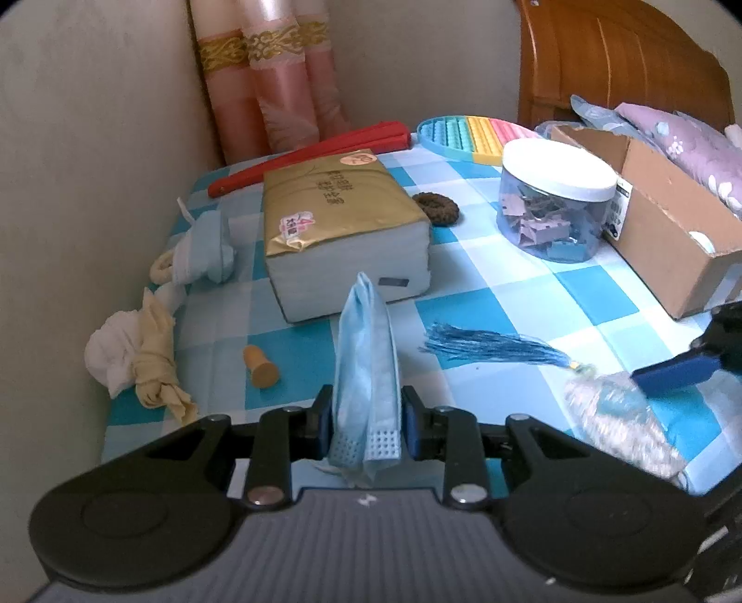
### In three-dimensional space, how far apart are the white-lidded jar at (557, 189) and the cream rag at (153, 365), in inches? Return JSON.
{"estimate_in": 11.3}

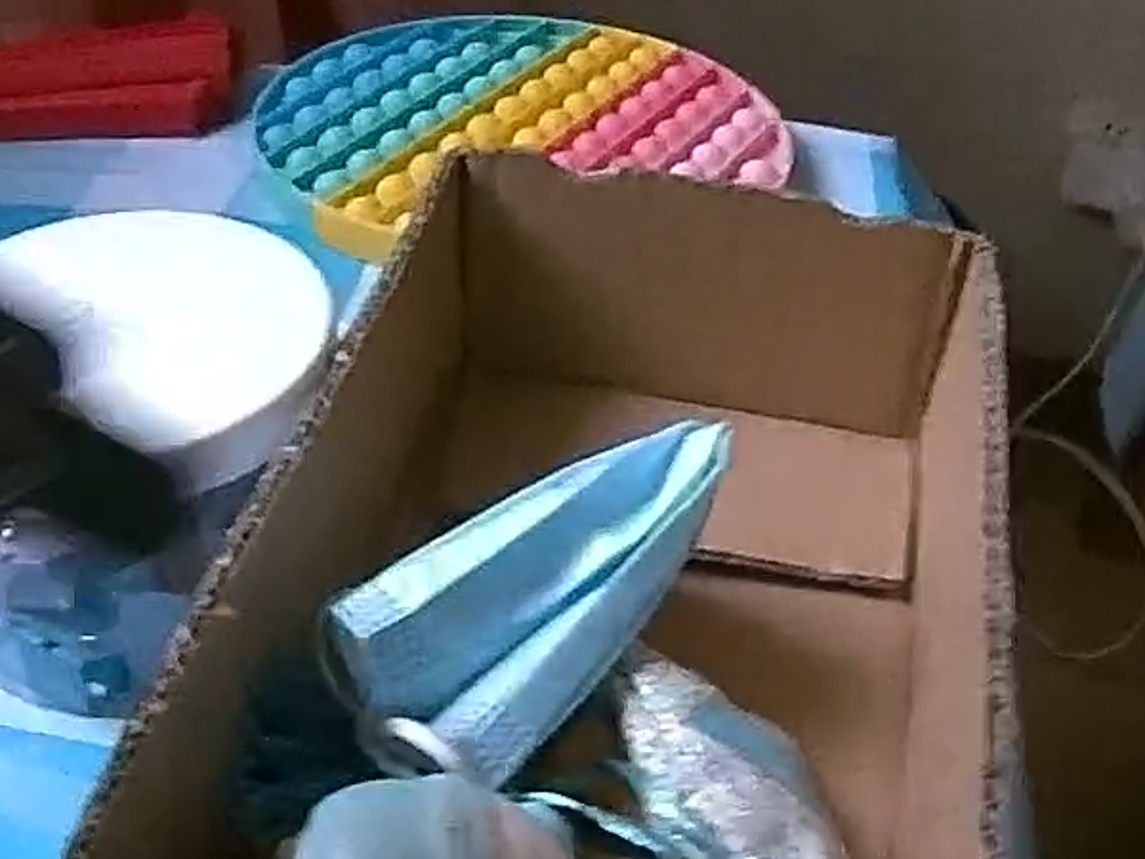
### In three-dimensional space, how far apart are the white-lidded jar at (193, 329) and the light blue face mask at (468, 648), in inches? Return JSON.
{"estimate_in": 3.6}

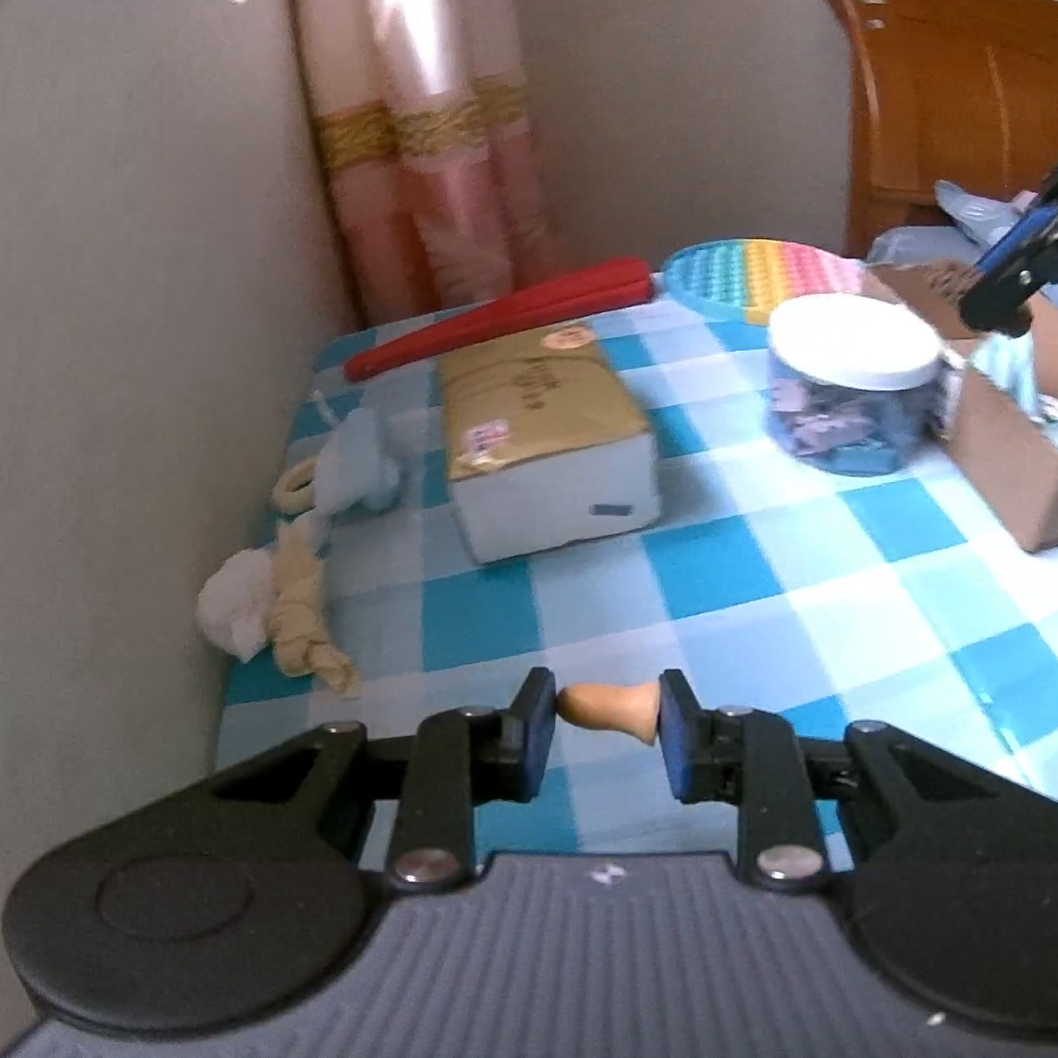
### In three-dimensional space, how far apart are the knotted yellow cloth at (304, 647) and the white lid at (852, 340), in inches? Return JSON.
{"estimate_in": 12.4}

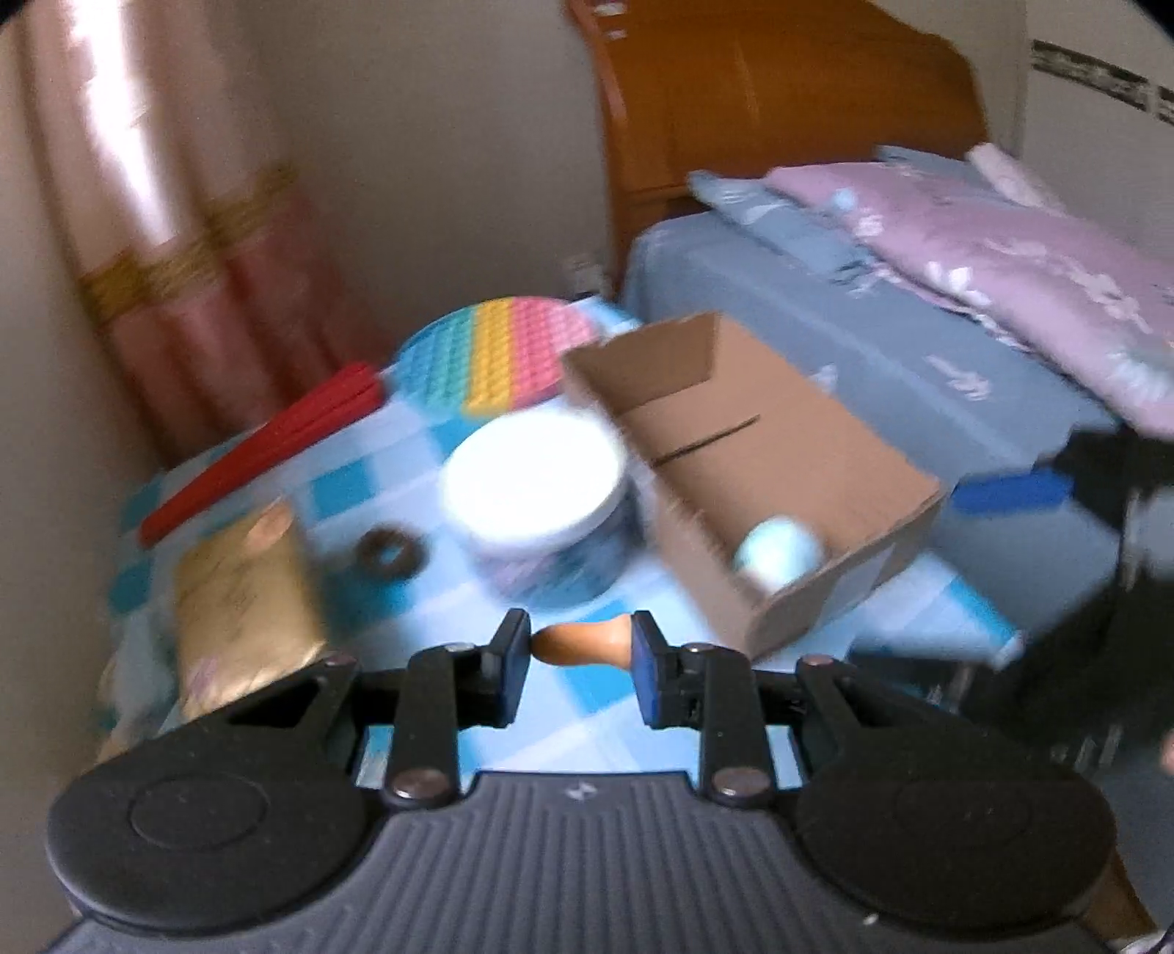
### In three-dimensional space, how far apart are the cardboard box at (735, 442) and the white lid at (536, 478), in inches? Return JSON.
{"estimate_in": 6.7}

